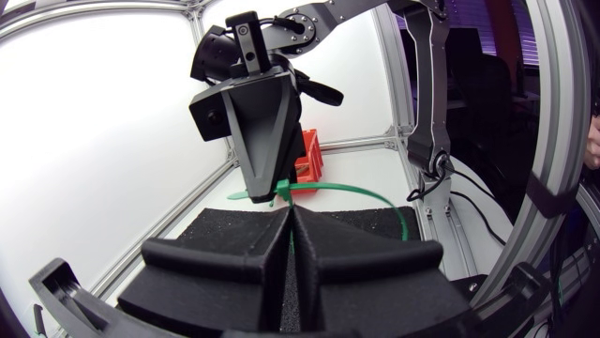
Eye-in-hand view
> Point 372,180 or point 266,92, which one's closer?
Point 266,92 is closest.
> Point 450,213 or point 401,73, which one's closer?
Point 450,213 is closest.
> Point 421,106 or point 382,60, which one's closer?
Point 421,106 is closest.
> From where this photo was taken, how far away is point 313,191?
The camera is 59.4 cm from point 313,191.
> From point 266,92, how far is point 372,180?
Around 49.9 cm.
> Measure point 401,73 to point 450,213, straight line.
Looks like 47.5 cm.
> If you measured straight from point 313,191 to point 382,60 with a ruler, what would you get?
Approximately 49.1 cm.
